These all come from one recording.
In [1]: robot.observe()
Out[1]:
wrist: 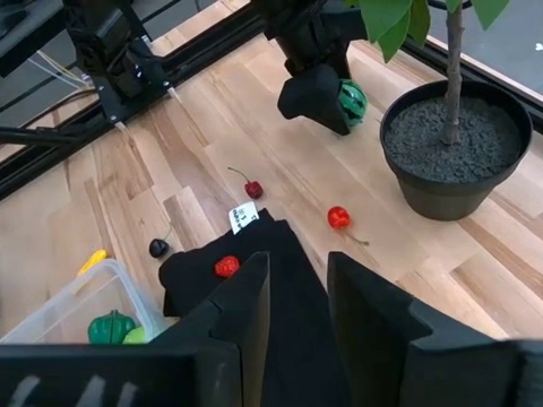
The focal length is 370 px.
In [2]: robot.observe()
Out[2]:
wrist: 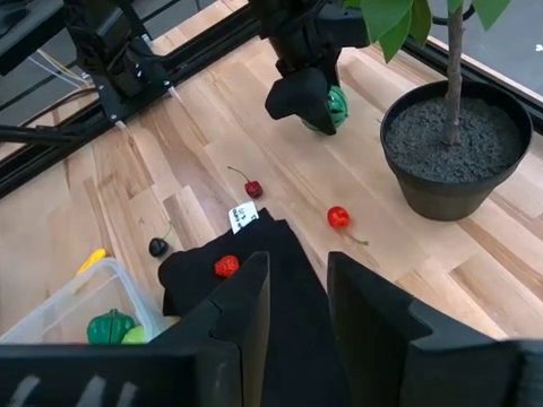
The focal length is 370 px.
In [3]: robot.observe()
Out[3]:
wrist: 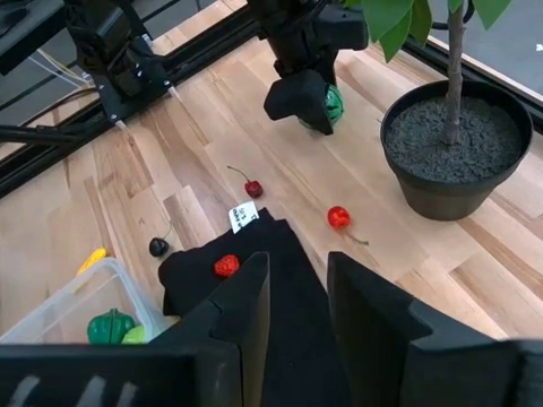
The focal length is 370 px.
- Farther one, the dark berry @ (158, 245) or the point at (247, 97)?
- the point at (247, 97)
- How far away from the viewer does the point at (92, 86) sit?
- 72.7 cm
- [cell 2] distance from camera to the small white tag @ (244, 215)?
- 45.7 cm
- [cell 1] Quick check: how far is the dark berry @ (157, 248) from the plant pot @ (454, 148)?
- 34.9 cm
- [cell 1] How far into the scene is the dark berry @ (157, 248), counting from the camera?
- 45.8 cm
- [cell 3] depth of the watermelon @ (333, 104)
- 46.1 cm
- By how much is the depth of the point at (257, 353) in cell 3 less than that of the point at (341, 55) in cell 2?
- 49.1 cm
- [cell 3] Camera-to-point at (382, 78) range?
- 51.5 cm
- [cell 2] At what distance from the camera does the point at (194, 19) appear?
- 75.2 cm
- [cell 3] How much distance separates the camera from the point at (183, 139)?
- 57.2 cm
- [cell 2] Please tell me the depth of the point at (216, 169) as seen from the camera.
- 51.8 cm
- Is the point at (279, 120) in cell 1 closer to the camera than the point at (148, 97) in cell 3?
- yes
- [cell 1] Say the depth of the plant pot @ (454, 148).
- 32.9 cm
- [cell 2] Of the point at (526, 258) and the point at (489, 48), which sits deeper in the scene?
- the point at (489, 48)
